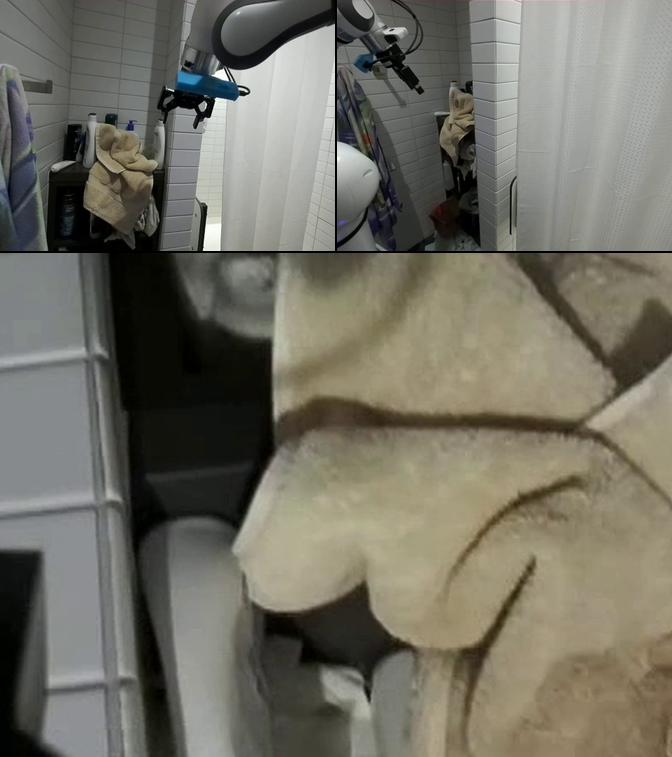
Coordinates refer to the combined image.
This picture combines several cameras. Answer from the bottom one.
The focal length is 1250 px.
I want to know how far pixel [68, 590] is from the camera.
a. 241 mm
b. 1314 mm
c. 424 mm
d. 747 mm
c

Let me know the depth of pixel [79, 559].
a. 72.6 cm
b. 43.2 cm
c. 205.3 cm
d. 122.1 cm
b

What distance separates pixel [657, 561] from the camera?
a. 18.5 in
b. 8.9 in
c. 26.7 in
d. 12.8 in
a

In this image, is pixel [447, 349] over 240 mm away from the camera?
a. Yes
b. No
a

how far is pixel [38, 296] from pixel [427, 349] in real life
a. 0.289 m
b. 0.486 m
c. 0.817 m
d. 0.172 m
d

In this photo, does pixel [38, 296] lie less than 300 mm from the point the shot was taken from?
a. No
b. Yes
a

